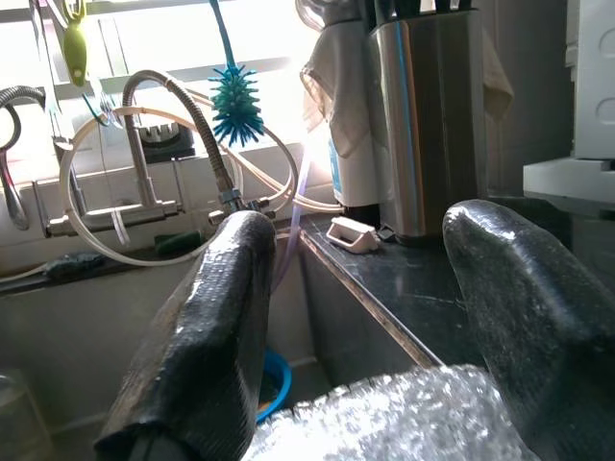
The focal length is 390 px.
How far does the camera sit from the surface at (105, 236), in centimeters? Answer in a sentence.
The surface at (105, 236) sits 53.2 centimeters from the camera.
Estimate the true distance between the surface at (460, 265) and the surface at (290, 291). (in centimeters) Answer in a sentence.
The segment joining the surface at (460, 265) and the surface at (290, 291) has a length of 50.8 centimeters.
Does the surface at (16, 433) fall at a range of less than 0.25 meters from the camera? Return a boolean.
false
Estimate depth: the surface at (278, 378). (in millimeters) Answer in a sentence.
The surface at (278, 378) has a depth from the camera of 525 millimeters.
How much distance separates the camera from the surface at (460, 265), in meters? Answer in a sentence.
Relative to the camera, the surface at (460, 265) sits at a depth of 0.090 meters.
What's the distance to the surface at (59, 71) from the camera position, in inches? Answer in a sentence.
The surface at (59, 71) appears at a camera distance of 19.9 inches.
